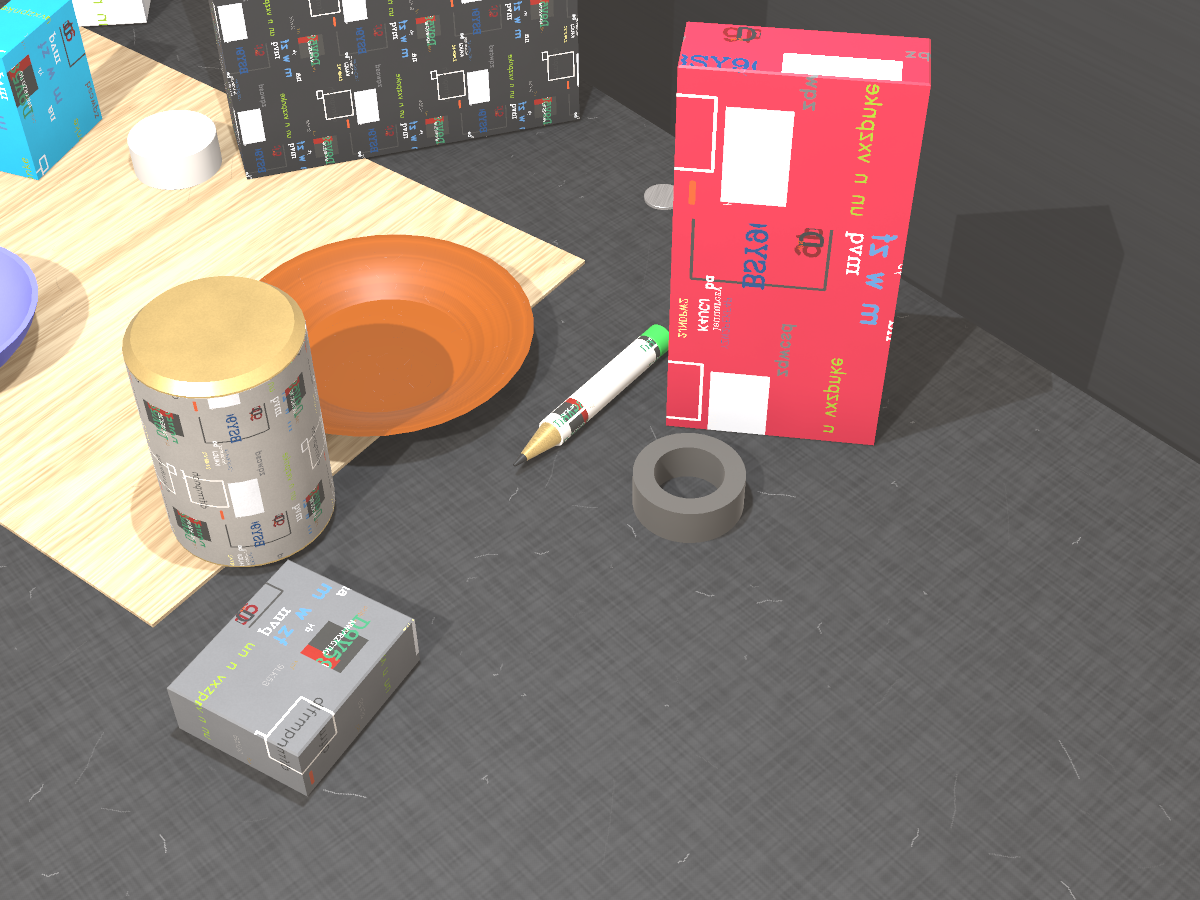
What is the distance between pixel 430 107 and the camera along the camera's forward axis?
930mm

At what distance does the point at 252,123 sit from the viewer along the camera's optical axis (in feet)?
2.962

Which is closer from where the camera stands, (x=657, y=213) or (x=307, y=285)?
(x=307, y=285)

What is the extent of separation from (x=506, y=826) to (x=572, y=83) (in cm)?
47.5

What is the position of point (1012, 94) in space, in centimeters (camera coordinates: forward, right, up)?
(106.3, 26.6, 22.9)

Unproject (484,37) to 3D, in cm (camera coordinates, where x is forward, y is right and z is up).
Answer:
(91.0, -6.4, 22.8)

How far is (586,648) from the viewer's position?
69.4 centimetres

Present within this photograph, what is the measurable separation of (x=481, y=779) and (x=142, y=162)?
0.442 meters

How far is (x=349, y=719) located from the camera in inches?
25.62

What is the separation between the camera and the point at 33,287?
2.660 ft

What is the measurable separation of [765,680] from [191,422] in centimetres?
25.6

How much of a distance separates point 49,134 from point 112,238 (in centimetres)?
8.6

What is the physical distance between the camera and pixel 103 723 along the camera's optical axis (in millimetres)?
668

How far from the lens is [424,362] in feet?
2.665

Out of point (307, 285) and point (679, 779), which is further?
point (307, 285)

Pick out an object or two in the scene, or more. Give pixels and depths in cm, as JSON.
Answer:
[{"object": "plate", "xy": [405, 330], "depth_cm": 82.9}, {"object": "can", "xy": [232, 419], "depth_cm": 65.8}]

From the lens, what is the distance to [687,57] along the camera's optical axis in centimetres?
65.2

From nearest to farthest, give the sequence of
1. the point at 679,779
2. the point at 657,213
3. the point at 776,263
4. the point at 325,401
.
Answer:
the point at 679,779
the point at 776,263
the point at 325,401
the point at 657,213
